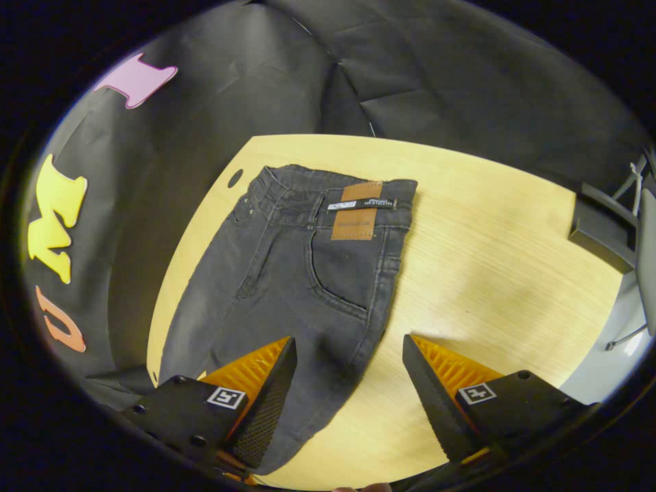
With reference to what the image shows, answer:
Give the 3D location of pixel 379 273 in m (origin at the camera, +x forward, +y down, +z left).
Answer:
(0.148, 0.022, -0.036)

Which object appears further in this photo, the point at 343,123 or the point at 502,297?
the point at 343,123

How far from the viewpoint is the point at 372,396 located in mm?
120

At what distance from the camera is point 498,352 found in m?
0.088

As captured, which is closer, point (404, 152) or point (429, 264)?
point (429, 264)

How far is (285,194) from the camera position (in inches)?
9.94

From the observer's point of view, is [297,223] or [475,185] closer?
[475,185]

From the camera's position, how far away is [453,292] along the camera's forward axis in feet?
0.404

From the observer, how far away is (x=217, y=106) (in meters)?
0.423

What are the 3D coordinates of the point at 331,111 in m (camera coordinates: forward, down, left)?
(0.593, -0.503, -0.001)

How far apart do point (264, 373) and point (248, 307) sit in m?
0.144

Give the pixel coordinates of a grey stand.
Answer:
(598, 231)

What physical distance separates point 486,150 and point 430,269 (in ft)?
2.630

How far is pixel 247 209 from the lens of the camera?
321 millimetres

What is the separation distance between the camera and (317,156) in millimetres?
288

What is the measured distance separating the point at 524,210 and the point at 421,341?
0.128 m

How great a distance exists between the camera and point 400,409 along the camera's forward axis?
4.10 inches

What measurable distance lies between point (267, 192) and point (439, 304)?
10.00 inches
